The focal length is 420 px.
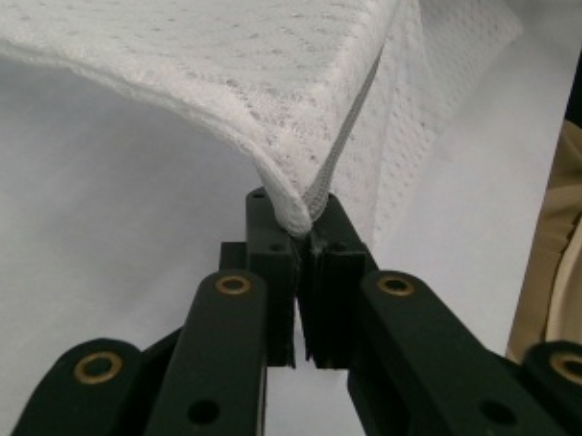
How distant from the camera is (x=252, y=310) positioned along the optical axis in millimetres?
69

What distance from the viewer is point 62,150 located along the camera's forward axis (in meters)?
0.116

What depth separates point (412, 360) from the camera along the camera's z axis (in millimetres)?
59

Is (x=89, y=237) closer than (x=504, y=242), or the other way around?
(x=89, y=237)

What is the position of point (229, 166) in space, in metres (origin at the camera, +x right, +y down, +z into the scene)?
(-0.021, -0.018, 0.141)

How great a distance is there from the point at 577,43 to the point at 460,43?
144mm

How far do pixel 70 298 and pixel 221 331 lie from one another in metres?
0.065

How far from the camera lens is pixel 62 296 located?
0.105 meters

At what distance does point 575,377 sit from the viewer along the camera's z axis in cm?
6.2

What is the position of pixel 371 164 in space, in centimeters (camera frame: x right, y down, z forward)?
(3.1, -2.1, 16.9)

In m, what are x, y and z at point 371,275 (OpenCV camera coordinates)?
(0.015, 0.011, 0.080)

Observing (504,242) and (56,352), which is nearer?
(56,352)

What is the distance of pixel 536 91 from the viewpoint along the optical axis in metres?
0.278

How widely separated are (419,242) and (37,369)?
149 millimetres

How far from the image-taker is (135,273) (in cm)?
11.7

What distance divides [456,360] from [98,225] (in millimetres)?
98

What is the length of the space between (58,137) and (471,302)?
0.577 ft

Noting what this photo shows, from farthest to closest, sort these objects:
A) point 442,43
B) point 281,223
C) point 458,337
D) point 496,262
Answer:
point 442,43 > point 496,262 > point 281,223 > point 458,337

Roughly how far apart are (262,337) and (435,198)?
15.5 centimetres

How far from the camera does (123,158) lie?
0.125 metres

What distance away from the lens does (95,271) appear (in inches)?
4.39

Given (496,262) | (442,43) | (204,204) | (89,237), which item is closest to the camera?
(89,237)

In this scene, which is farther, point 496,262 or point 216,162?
point 496,262
